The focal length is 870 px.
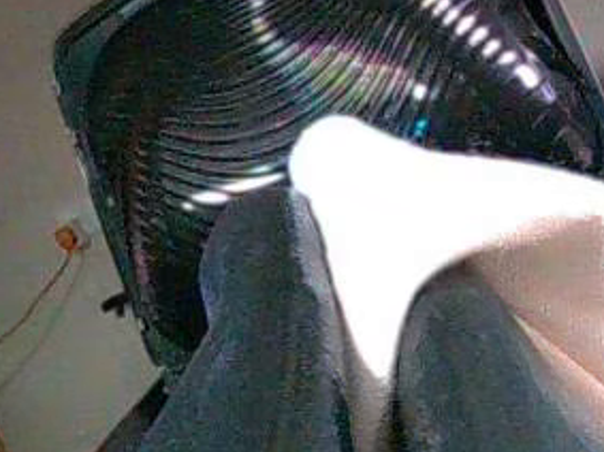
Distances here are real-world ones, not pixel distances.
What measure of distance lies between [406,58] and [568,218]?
0.689m

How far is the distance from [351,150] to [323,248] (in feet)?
0.054

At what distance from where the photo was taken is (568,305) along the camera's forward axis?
0.273 feet

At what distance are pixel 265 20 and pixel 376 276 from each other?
28.39 inches

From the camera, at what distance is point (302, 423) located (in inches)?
2.51

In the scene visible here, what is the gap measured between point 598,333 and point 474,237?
17 mm

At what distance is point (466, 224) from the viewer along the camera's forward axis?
0.079 metres

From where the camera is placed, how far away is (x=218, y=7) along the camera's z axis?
2.585ft

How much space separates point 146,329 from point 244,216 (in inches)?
31.75

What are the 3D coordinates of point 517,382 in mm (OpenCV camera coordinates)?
(17, 12, 67)

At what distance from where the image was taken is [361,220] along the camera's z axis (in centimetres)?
8.3

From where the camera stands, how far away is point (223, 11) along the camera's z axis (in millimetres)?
786

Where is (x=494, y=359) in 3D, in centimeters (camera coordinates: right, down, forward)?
(1.5, 1.0, 6.9)

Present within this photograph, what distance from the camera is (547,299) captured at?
0.270 ft

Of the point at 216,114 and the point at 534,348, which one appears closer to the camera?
the point at 534,348

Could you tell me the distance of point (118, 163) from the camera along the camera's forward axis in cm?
83.2

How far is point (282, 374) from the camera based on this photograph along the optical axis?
0.067 meters

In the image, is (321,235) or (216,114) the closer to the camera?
(321,235)

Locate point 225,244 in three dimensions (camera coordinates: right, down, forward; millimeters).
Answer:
(-7, 2, 82)
